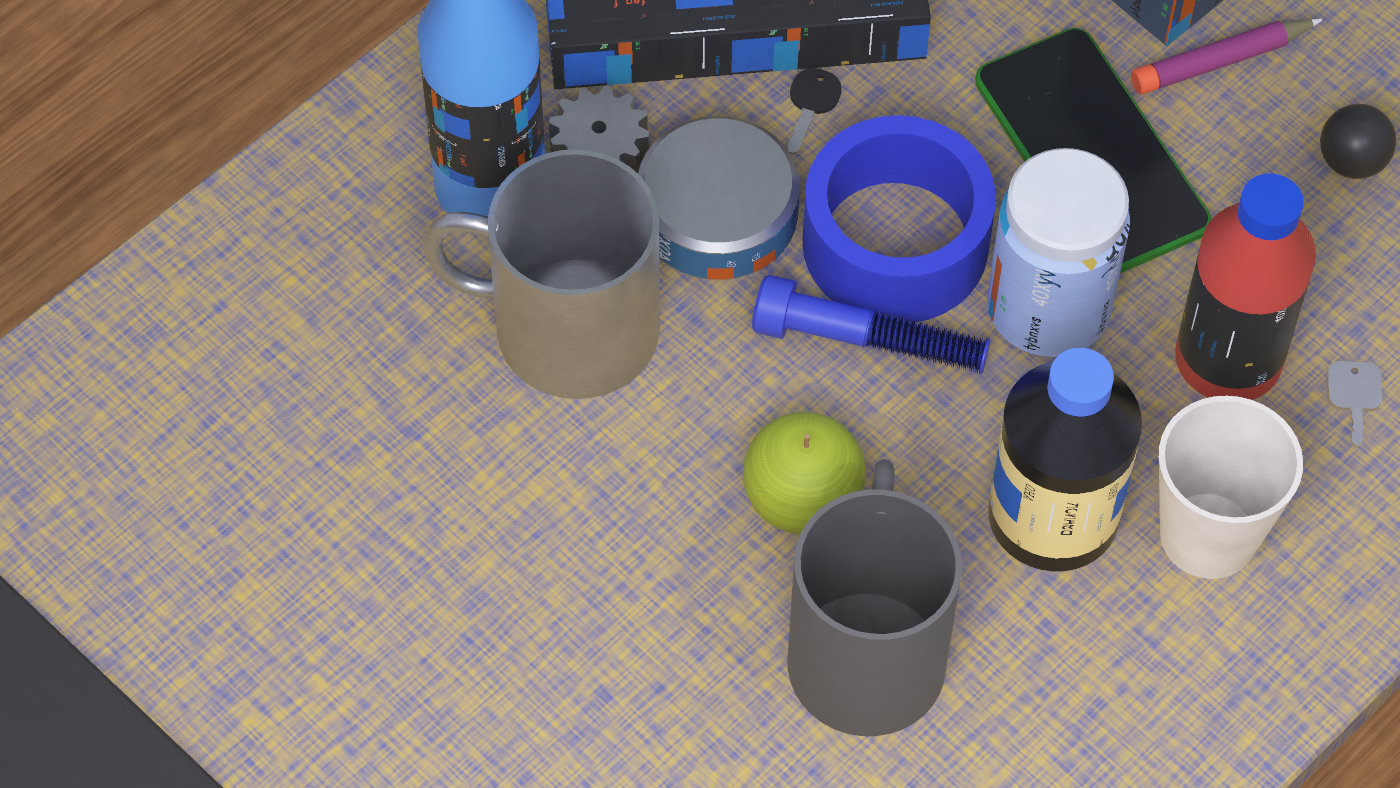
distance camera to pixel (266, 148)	190 centimeters.
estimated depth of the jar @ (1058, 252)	175 centimeters.
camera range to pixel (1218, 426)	175 centimeters.
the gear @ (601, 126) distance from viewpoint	188 centimeters.
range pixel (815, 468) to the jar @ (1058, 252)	16 centimeters.
